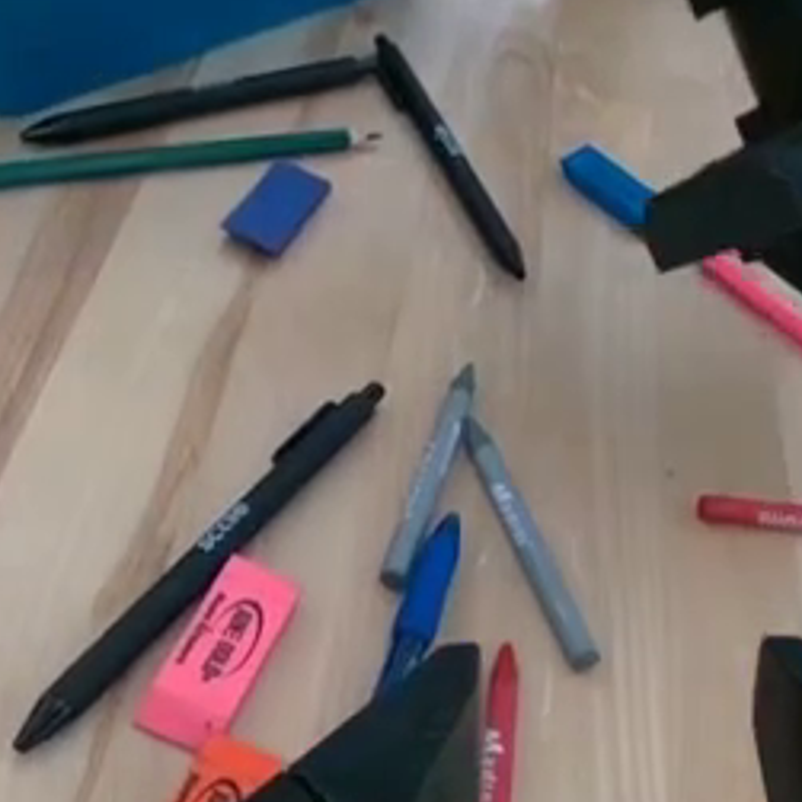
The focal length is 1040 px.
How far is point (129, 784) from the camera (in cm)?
23.4
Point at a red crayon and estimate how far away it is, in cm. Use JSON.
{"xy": [720, 509], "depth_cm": 33.1}
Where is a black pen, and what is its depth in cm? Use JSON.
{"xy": [343, 416], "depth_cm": 30.5}
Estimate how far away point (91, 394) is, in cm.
29.4
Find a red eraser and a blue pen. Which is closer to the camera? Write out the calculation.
Red eraser: pixel (202, 685), depth ~ 24.9 cm
Blue pen: pixel (429, 579), depth ~ 28.1 cm
Comparison: 24.9 < 28.1
Closer to the camera: red eraser
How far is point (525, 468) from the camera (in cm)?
32.4
